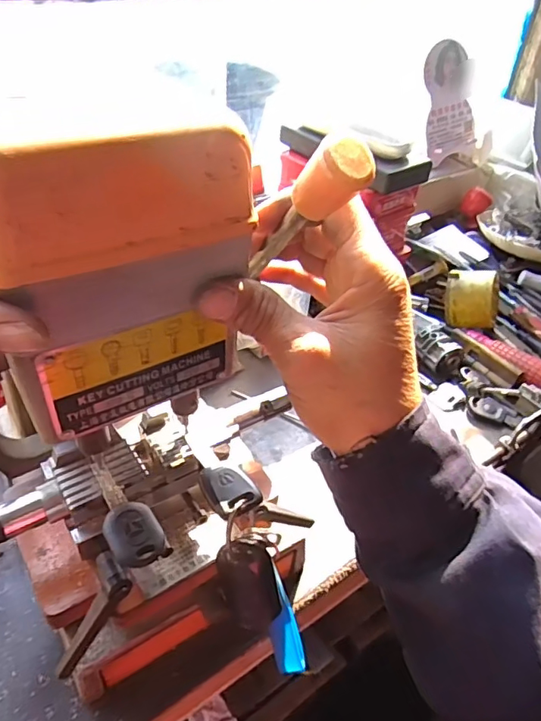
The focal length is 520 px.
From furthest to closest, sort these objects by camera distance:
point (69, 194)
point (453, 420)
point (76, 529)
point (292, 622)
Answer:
point (453, 420) > point (292, 622) > point (76, 529) > point (69, 194)

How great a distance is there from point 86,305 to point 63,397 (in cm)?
4.8

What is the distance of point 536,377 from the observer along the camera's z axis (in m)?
0.503

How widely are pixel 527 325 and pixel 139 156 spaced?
0.510 m

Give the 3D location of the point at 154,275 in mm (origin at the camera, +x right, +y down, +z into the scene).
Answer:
(-47, -34, 210)

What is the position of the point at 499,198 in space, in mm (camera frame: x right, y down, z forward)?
(307, -218, 698)

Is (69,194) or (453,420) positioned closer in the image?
(69,194)

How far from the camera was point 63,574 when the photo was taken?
0.293m

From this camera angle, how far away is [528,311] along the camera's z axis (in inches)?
22.15

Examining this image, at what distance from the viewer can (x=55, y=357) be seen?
0.686 ft

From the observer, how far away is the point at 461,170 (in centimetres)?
68.6

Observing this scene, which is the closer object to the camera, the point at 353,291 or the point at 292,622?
the point at 353,291

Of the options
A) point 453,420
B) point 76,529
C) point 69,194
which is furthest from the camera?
point 453,420

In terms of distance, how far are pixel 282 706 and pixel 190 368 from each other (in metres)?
0.449

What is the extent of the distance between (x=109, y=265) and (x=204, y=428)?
150 millimetres

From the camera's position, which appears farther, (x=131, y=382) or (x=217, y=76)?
(x=217, y=76)

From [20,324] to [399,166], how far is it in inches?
17.57

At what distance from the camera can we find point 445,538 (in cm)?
23.4

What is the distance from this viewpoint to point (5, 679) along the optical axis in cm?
29.9

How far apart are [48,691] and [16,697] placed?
0.68 inches

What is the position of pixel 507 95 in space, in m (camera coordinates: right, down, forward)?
(0.341, -0.382, 0.751)

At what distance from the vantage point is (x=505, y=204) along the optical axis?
693mm

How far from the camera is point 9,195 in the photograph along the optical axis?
0.526 feet
